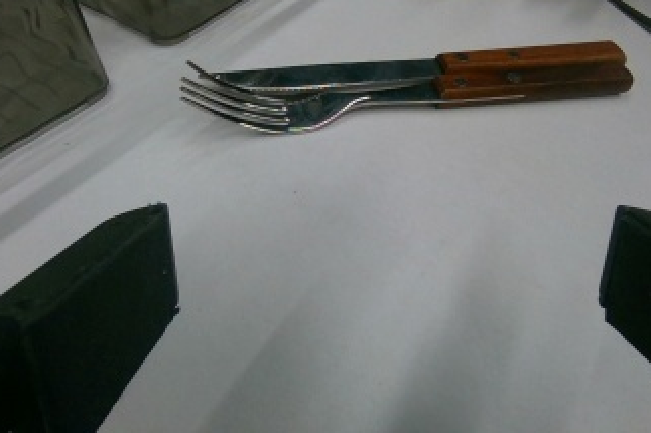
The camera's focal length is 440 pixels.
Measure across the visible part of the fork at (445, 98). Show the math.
Actual size ≈ 18.6 cm
Edges: (190, 104), (593, 95)
Size in the image = √((593 − 190)² + (104 − 95)²) = 403 px
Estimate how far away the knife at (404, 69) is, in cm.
20.4
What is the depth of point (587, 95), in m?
0.210
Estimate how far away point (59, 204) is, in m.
0.149
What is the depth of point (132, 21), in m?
0.206
